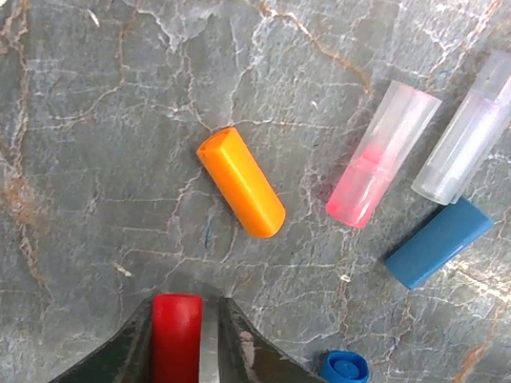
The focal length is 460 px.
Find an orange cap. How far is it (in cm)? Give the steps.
Position in the image: (222, 153)
Endpoints: (212, 136), (274, 232)
Apparent span = sqrt((274 - 212)**2 + (232 - 136)**2) = 114 px
True span ~ 3.1 cm
Distance = focal length * true span / apparent span = 460 * 3.1 / 114 = 12.5 cm
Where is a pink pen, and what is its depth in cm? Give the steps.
Position in the image: (408, 106)
Endpoints: (344, 222), (417, 90)
Apparent span = sqrt((417 - 344)**2 + (222 - 90)**2) = 151 px
True span ~ 3.8 cm
Distance = focal length * true span / apparent span = 460 * 3.8 / 151 = 11.6 cm
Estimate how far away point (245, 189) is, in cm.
12.3
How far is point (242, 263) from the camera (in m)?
0.144
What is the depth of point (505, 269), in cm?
15.0
